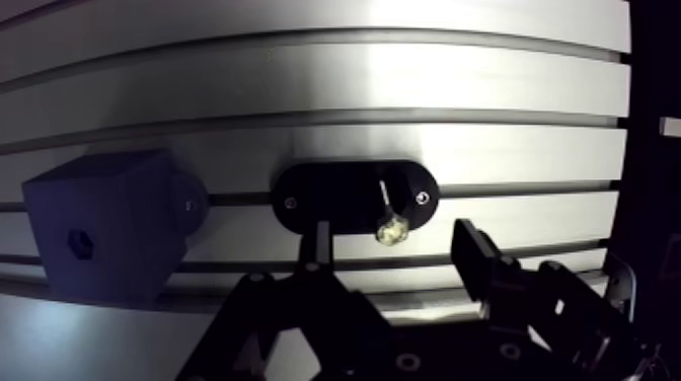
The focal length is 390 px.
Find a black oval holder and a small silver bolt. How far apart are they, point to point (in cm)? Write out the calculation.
Black oval holder: pixel (329, 192), depth: about 23.1 cm
Small silver bolt: pixel (422, 198), depth: about 23.3 cm
Offset in the image plane: about 5.6 cm
Depth offset = 23.3 - 23.1 = 0.2 cm
Total distance = sqrt(offset in the image plane^2 + depth offset^2) = sqrt(5.6^2 + 0.2^2) = 5.6 cm
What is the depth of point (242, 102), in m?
0.229
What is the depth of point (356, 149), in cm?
23.8
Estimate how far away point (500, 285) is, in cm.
11.3
